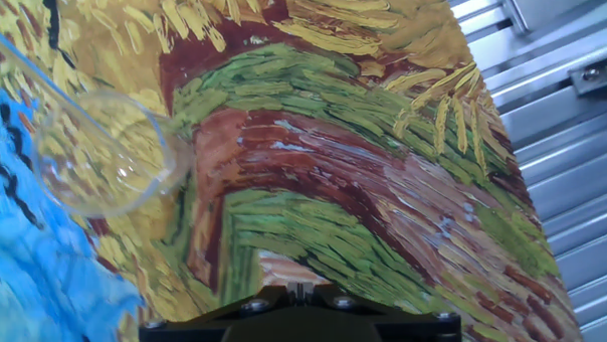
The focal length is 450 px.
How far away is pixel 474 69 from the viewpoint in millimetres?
456

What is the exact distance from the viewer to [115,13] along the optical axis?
440 mm

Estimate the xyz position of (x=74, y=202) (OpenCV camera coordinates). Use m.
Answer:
(-0.221, 0.031, 0.445)

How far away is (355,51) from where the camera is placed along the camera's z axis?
449 millimetres

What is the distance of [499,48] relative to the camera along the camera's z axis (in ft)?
1.507

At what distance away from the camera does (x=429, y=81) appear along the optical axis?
1.494 feet

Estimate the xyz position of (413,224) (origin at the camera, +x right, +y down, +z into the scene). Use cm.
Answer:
(11.1, 5.4, 45.8)

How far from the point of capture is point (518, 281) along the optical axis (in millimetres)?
464

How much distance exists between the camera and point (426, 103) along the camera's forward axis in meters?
0.456

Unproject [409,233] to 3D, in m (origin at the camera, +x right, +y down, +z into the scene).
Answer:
(0.107, 0.063, 0.458)

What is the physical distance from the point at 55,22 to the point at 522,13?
0.457m

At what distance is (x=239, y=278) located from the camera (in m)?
0.453

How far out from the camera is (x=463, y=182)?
18.08 inches

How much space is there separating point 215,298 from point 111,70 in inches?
9.60

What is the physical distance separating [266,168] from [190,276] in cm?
13.0

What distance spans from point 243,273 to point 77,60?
0.856ft

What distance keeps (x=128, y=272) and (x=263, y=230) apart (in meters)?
0.138
